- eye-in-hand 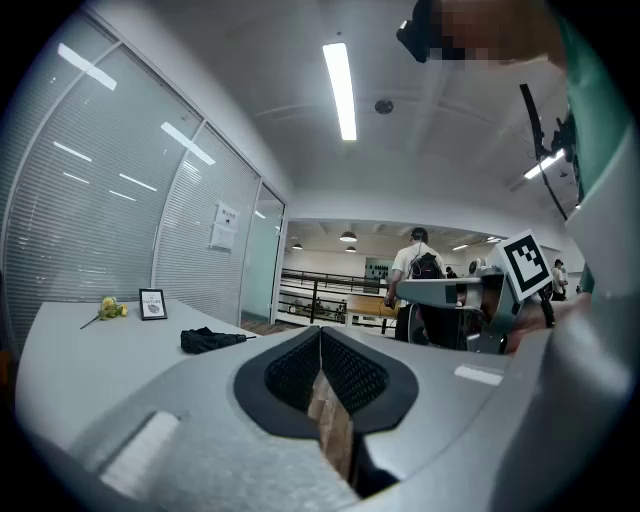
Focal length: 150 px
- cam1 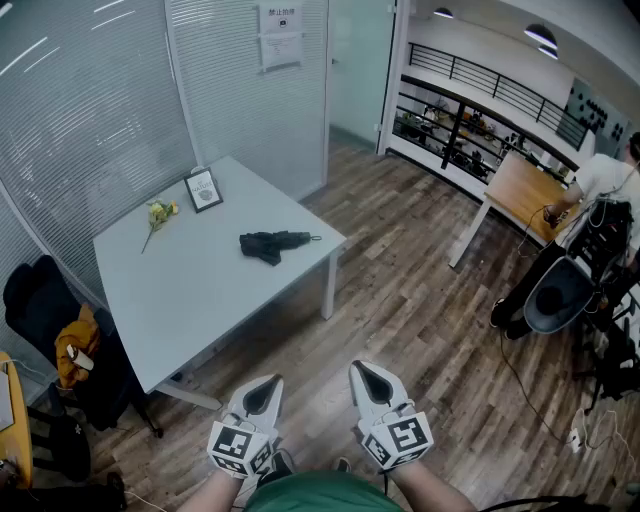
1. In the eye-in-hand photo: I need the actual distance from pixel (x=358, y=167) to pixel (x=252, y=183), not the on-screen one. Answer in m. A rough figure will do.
2.2 m.
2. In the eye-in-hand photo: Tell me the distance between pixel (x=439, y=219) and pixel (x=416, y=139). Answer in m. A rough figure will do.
1.6 m.
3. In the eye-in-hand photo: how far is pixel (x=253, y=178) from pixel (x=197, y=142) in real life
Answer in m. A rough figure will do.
0.9 m.
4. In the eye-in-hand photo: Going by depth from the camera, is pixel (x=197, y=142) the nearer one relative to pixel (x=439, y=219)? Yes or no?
Yes.
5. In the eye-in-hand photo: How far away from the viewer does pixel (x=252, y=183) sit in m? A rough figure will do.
1.8 m.
